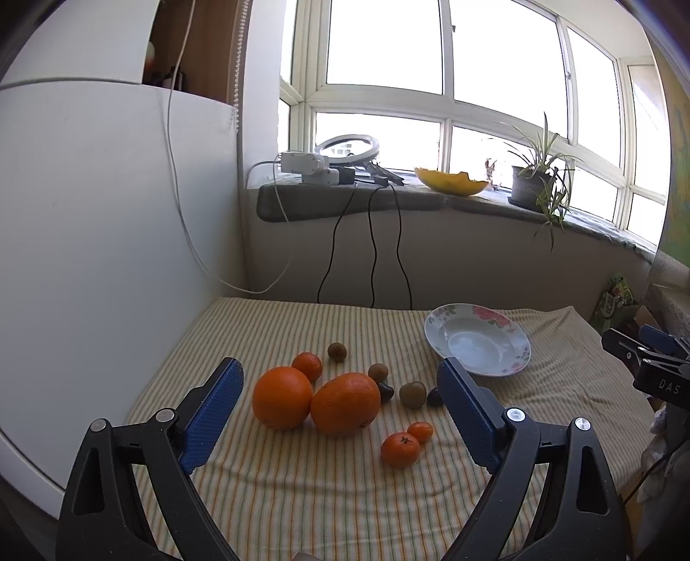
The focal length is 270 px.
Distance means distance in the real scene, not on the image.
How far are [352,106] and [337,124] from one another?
0.406ft

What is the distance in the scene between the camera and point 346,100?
1.04m

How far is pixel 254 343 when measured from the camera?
37.8 cm

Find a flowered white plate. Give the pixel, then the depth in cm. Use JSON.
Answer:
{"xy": [513, 332], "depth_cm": 36.5}

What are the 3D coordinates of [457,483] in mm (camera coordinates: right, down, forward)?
(116, 192, 187)

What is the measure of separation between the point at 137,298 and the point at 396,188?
1.738ft

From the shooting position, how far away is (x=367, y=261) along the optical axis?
23.45 inches

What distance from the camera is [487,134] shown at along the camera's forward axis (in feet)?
3.54

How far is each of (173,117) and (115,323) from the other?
0.30 meters

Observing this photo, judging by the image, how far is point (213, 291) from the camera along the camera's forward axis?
0.48 m

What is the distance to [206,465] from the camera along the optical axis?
195 mm

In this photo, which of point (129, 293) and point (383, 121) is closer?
point (129, 293)

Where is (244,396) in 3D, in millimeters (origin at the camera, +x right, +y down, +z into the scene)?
(-116, 134, 288)

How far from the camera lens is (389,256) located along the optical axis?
59.4cm

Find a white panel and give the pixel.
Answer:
(108,215)

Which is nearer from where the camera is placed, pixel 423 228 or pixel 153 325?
pixel 153 325

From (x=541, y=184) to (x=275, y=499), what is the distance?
0.81 m

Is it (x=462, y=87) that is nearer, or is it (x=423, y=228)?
(x=423, y=228)

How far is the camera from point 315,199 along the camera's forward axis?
0.55 meters
